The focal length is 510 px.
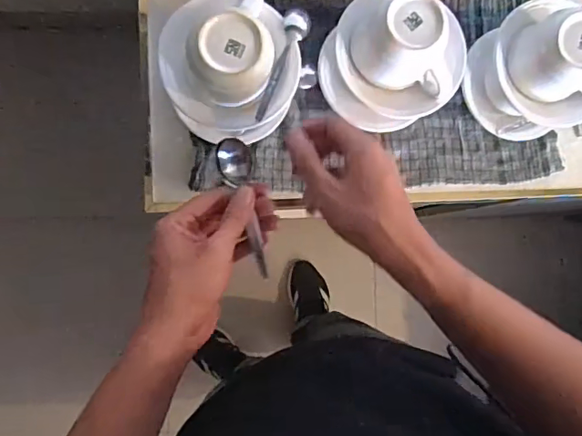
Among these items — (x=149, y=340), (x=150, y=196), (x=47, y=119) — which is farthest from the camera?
(x=47, y=119)

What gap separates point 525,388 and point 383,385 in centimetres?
12.8

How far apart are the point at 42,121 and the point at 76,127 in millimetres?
102

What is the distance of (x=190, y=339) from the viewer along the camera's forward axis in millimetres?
405

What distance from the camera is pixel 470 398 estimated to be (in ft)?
1.420

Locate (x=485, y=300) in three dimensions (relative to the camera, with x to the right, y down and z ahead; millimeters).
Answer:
(148, 63, 389)

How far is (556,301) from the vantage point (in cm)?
167.1

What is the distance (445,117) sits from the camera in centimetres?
63.6

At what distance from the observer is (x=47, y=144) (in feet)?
5.309

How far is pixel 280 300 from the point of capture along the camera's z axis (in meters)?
1.474

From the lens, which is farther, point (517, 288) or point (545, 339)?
point (517, 288)

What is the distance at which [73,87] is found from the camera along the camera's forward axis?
1554 millimetres

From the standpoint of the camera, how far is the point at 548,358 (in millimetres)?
392

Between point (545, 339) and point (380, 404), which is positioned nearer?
point (545, 339)

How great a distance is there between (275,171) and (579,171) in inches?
15.32

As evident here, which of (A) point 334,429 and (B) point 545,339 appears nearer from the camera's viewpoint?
(B) point 545,339

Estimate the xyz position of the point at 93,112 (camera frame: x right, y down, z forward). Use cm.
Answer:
(-60.6, -32.3, 157.0)

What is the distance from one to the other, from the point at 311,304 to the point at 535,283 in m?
0.785

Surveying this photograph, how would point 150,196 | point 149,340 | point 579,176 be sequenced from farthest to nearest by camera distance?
point 579,176, point 150,196, point 149,340

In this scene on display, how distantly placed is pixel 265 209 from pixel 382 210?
114 mm

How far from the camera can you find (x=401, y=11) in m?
0.484

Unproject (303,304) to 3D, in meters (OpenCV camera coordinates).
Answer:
(0.035, 0.245, 1.456)

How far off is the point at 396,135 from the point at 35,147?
1.378 m
